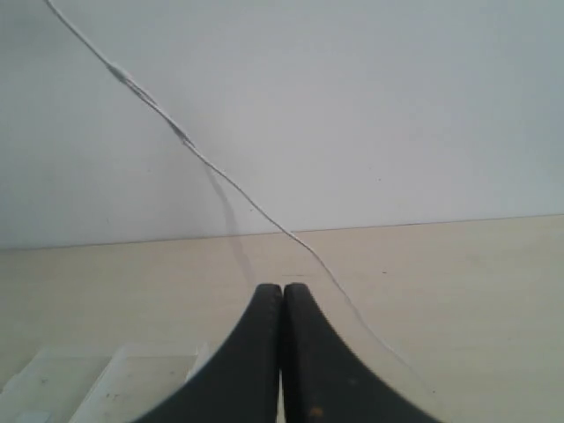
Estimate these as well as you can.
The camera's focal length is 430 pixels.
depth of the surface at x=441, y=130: 61 centimeters
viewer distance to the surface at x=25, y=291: 62 centimeters
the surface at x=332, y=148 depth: 64 centimeters
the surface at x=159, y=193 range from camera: 70 centimeters
